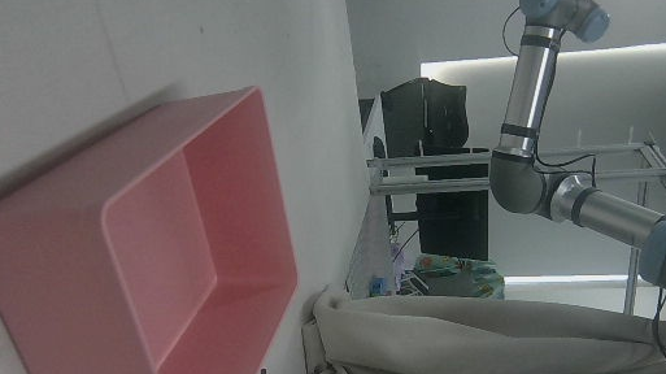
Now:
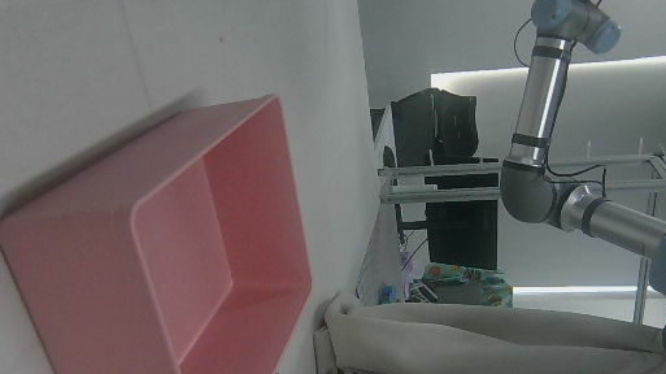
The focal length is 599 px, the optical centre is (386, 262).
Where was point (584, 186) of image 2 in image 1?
[574, 176]
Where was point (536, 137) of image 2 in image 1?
[526, 126]
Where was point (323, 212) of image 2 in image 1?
[311, 204]
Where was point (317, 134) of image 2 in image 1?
[304, 125]
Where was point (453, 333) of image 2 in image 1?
[443, 325]
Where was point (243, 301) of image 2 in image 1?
[228, 297]
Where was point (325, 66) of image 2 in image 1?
[311, 57]
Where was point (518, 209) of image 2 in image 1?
[508, 200]
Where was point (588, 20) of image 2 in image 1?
[577, 8]
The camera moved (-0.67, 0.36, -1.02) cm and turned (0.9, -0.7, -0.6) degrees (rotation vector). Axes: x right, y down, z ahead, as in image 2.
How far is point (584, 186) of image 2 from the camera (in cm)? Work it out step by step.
Match in image 1: (574, 176)
Lens distortion: small
With the camera's turn undone = (574, 176) rotated by (-0.9, 0.7, 0.6) degrees = (583, 187)
Parallax in x = 583 − 584 = -1 px, too small to triangulate
Depth ≈ 119.8 cm
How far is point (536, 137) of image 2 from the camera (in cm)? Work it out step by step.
Match in image 1: (526, 126)
Lens distortion: small
With the camera's turn undone = (526, 126) rotated by (-0.9, 0.7, 0.6) degrees = (535, 137)
Parallax in x = 535 − 536 = -1 px, too small to triangulate
Depth ≈ 120.3 cm
